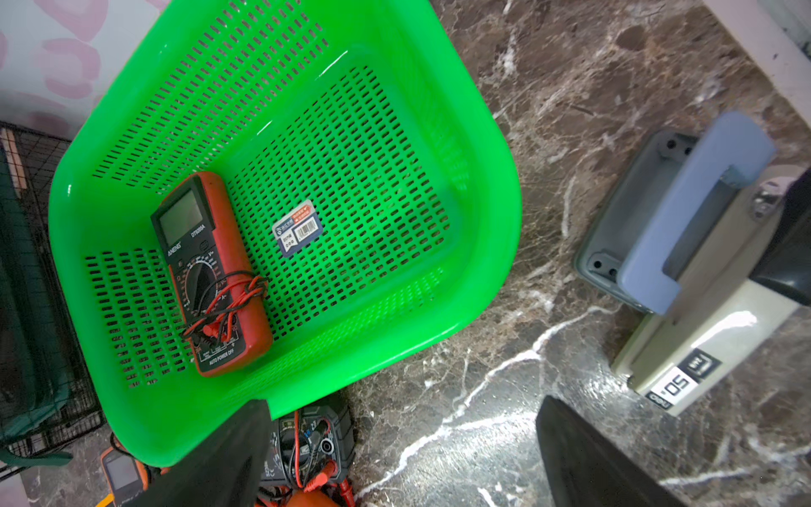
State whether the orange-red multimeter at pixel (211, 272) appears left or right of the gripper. left
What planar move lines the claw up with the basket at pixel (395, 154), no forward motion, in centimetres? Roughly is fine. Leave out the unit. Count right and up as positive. [-1, +5]
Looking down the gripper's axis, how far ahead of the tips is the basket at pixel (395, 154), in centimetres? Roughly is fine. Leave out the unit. 19
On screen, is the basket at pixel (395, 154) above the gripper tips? yes
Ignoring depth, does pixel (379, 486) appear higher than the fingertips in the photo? no
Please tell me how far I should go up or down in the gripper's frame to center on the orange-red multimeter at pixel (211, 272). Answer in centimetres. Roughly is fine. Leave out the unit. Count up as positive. -5
